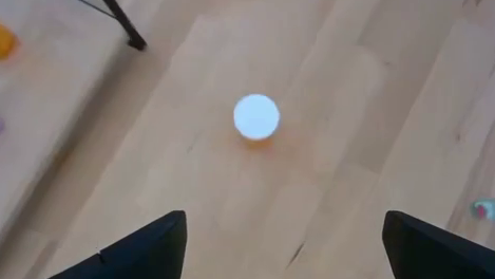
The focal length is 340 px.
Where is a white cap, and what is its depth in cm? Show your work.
Position in the image: (256, 113)
Edge pixels: (256, 94), (256, 140)
Size in pixels = 140 - 94 = 46 px
True size: about 4.5 cm
Distance from the camera = focal length * true size / size in pixels = 340 * 4.5 / 46 = 33.3 cm
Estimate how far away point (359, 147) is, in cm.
40.0
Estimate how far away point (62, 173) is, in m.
0.392
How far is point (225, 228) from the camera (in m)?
0.387
